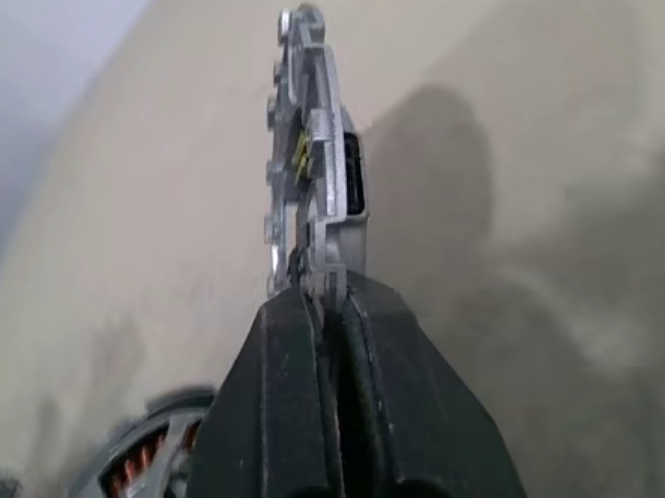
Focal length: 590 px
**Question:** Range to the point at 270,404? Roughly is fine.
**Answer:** approximately 7 centimeters

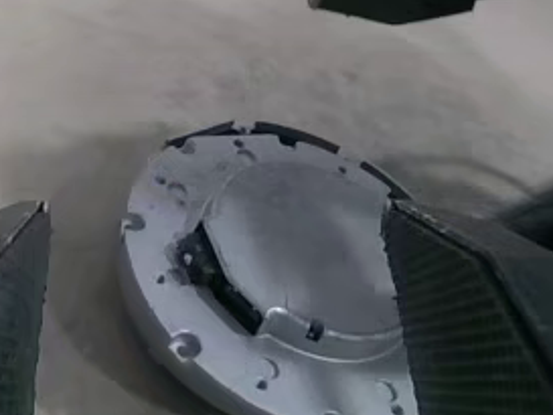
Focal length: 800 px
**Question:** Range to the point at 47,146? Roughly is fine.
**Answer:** approximately 20 centimeters

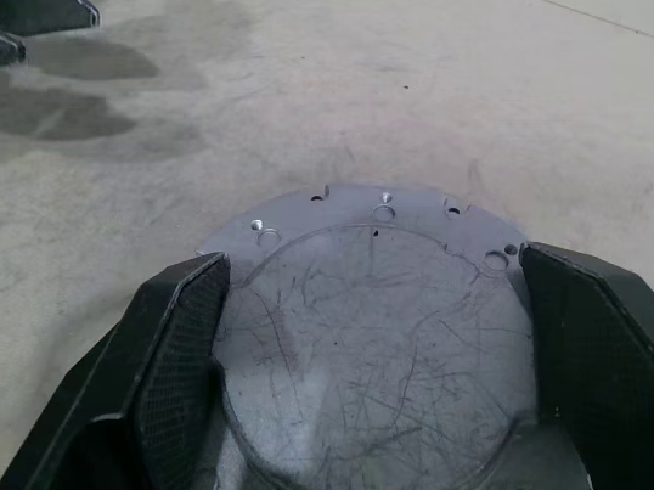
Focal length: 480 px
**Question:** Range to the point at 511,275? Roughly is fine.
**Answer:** approximately 10 centimeters

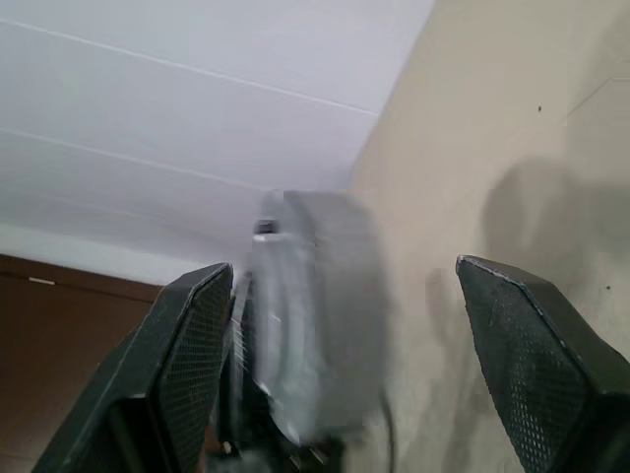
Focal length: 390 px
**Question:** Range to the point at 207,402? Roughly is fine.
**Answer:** approximately 8 centimeters

